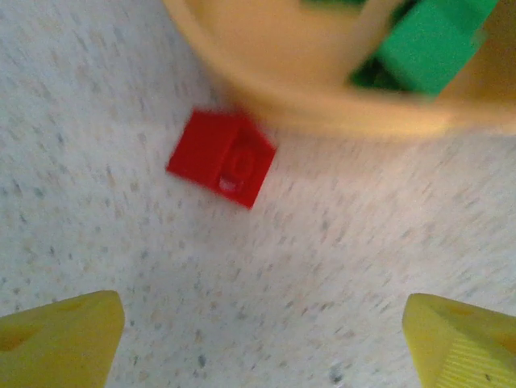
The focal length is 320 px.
EE vertical move in image to aim at the orange-yellow bin at pixel (306, 90) ... Up.
lateral gap from the jaws to the orange-yellow bin at pixel (306, 90) ... Right: 1.2 cm.
the orange-yellow bin at pixel (306, 90) ahead of fingertips along the approach axis ... 2.4 cm.
